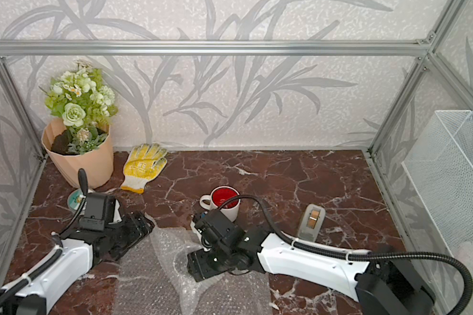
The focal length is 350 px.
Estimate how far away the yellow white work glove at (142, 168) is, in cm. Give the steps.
Edges: (125, 162), (159, 173)
True size ≈ 12.5 cm
Apparent size = √((159 − 125)² + (173 − 162)²) = 36 px
Depth = focal length × true size / apparent size = 350 × 12.5 / 36 = 121.5 cm
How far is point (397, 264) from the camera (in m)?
0.486
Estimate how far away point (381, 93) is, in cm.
110.1
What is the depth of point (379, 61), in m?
1.020
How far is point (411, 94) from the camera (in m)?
1.054
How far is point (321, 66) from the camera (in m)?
1.030
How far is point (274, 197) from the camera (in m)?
1.108
